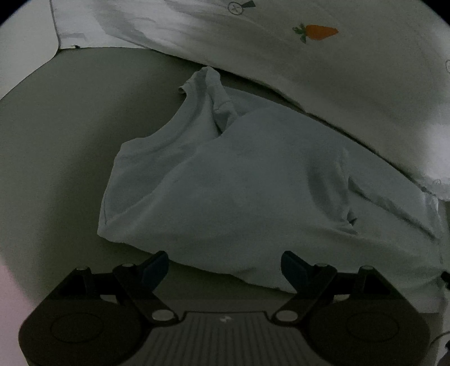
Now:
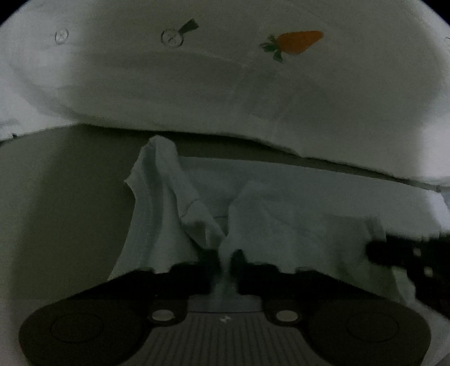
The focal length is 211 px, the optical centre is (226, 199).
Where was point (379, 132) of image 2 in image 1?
[373, 114]
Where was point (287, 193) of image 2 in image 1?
[287, 126]
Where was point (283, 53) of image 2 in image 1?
[307, 37]
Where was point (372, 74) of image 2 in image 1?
[373, 68]
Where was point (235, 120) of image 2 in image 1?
[265, 73]
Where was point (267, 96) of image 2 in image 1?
[291, 63]
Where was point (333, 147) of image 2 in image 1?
[333, 113]
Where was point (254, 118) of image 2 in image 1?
[279, 76]
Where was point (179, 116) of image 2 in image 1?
[227, 61]
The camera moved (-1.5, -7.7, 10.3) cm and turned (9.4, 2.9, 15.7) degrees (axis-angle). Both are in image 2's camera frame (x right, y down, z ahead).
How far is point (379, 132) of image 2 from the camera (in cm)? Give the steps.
Match in image 1: (373, 114)
Lens distortion: too large to triangulate
Depth by eye ≈ 25.2 cm
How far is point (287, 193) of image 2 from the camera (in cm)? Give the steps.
Match in image 1: (287, 126)
Lens distortion: too large to triangulate
Depth by eye ≈ 22.8 cm
